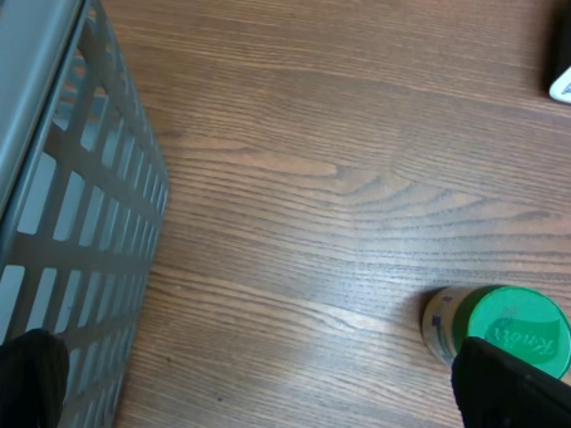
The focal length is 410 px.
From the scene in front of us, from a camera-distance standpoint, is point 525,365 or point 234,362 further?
point 234,362

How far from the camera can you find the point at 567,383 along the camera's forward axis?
0.345 metres

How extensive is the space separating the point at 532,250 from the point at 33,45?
392 millimetres

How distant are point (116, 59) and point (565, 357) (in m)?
0.306

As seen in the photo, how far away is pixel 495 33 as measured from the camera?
40.2 cm

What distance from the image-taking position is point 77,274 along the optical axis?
0.549 ft

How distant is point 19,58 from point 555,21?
0.476m

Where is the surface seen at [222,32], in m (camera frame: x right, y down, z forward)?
(-0.062, -0.178, 0.394)

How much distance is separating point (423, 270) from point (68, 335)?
0.928 feet

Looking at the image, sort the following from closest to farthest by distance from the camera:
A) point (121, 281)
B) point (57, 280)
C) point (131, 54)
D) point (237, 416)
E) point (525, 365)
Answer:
point (525, 365) → point (57, 280) → point (121, 281) → point (237, 416) → point (131, 54)

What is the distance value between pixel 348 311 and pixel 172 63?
0.282 m

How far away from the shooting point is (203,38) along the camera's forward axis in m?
0.392

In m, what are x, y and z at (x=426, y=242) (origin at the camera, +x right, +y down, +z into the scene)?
(0.121, 0.025, 0.362)

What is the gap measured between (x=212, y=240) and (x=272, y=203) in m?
0.062

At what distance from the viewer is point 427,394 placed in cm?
34.0

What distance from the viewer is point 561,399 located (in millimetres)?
68

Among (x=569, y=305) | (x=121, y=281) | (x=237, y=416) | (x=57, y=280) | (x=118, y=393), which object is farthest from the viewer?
(x=569, y=305)

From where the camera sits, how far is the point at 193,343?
0.339 metres

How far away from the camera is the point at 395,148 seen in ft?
1.236

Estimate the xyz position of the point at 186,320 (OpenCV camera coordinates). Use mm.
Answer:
(-85, 91, 342)

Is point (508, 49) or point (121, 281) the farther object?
point (508, 49)

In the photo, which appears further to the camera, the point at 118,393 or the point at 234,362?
the point at 234,362

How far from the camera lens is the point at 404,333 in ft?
1.140
